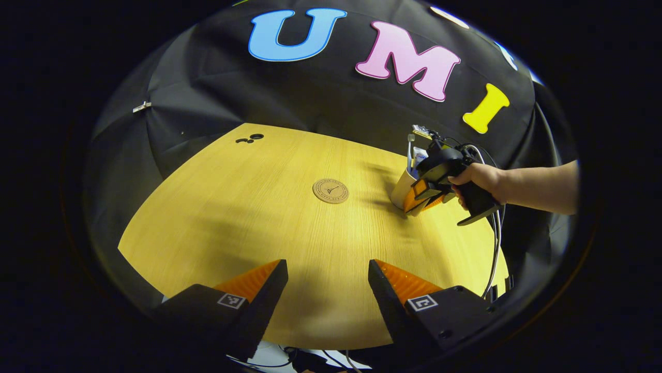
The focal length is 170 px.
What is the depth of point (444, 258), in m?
0.28
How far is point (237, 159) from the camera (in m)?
0.42
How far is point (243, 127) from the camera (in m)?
0.61
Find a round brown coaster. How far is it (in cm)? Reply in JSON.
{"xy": [329, 189], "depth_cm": 40.9}
